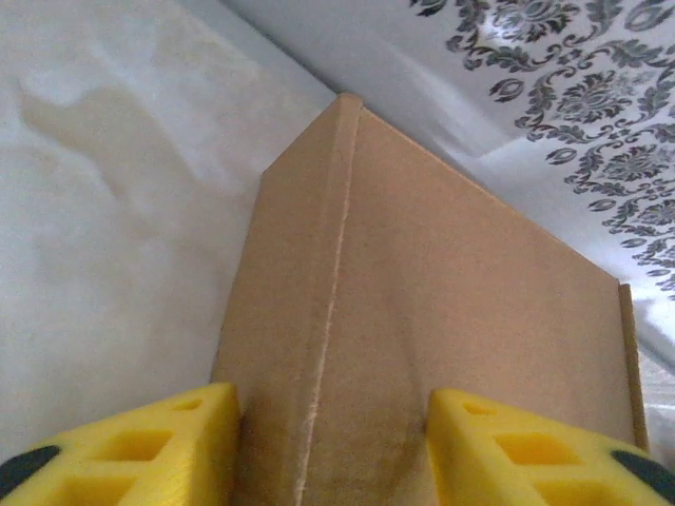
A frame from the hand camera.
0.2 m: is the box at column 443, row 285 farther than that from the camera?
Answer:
nope
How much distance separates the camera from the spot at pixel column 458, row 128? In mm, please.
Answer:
216 mm
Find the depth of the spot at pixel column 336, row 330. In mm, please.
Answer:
90 mm
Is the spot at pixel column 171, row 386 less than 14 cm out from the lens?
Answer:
yep
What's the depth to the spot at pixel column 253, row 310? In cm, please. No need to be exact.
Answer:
11 cm
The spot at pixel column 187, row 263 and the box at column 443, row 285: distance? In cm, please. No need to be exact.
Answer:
7 cm
